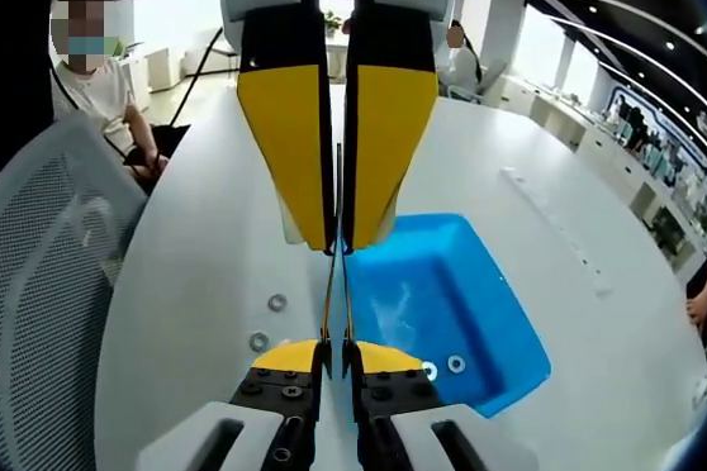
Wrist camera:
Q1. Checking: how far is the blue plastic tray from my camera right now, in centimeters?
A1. 22.8 cm from the camera.

